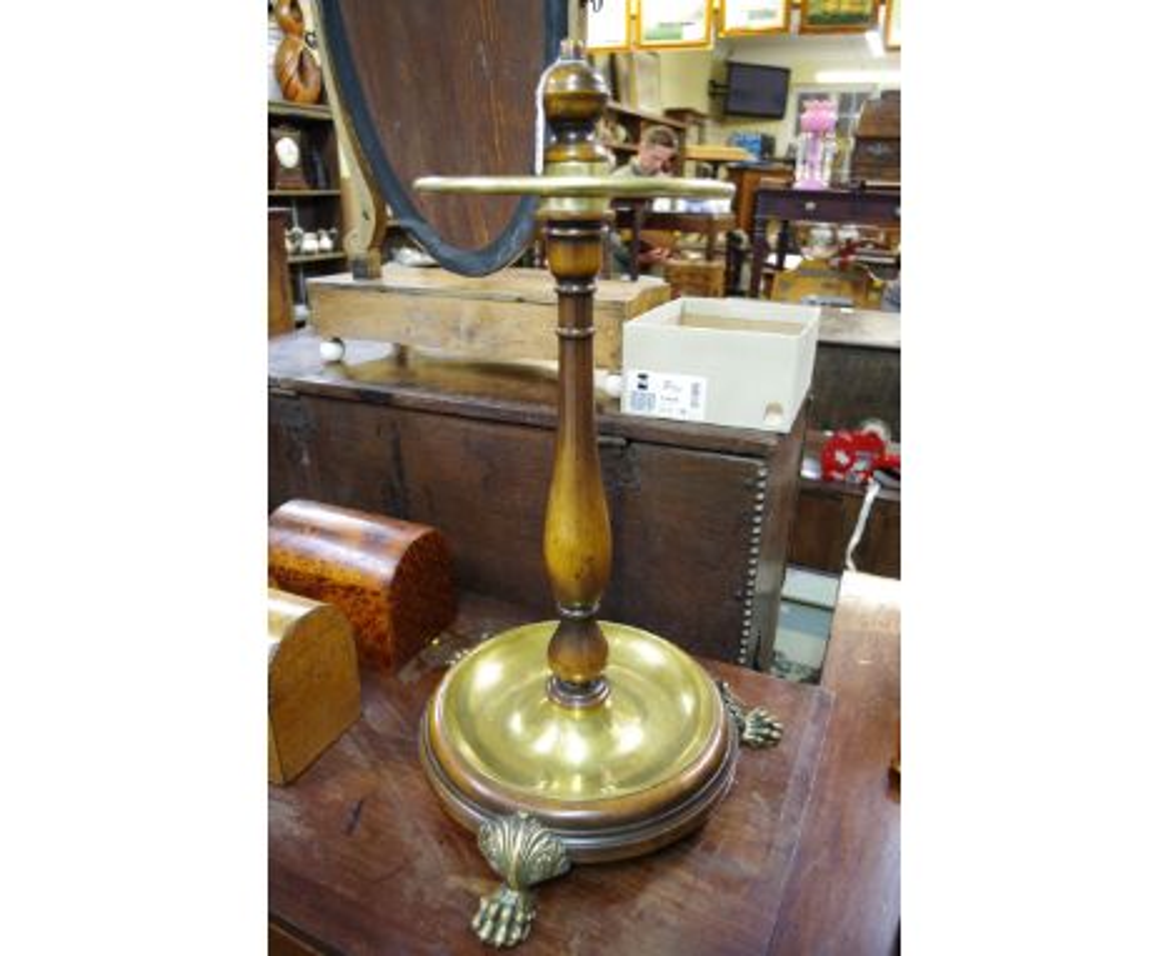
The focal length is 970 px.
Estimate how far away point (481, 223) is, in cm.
124.8
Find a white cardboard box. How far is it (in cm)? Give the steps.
Location: (721, 361)
Opposite edges: (624, 366), (814, 356)
Span in pixels = √((814 - 624)² + (366 - 356)²) = 190 px
Actual span ≈ 23.3 cm
Distance = focal length · actual span / span in pixels = 970 · 23.3 / 190 = 119.0 cm
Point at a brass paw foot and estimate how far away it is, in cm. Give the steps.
Location: (751, 722)
Opposite edges: (716, 684), (774, 744)
Span in pixels = √((774 - 716)² + (744 - 684)²) = 83 px
Actual span ≈ 9.1 cm
Distance = focal length · actual span / span in pixels = 970 · 9.1 / 83 = 106.3 cm
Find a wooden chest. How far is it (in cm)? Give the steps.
Location: (504, 479)
Opposite edges: (268, 404), (784, 564)
Span in pixels = √((784 - 268)² + (564 - 404)²) = 540 px
Actual span ≈ 73.9 cm
Distance = focal length · actual span / span in pixels = 970 · 73.9 / 540 = 132.7 cm
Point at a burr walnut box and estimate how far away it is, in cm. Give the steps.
Location: (366, 574)
Opposite edges: (271, 516), (446, 624)
Span in pixels = √((446 - 271)² + (624 - 516)²) = 206 px
Actual span ≈ 25.0 cm
Distance = focal length · actual span / span in pixels = 970 · 25.0 / 206 = 117.7 cm
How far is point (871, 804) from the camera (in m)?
1.00
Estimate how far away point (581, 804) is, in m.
0.88
